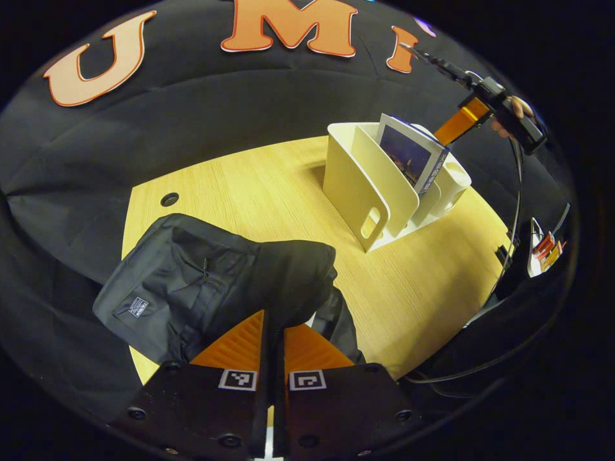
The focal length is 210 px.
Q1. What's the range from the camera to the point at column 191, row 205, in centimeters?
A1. Looks like 45.9 centimeters.

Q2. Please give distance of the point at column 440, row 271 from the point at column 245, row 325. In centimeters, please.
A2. About 48.5 centimeters apart.

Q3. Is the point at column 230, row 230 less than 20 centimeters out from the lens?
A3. Nope.

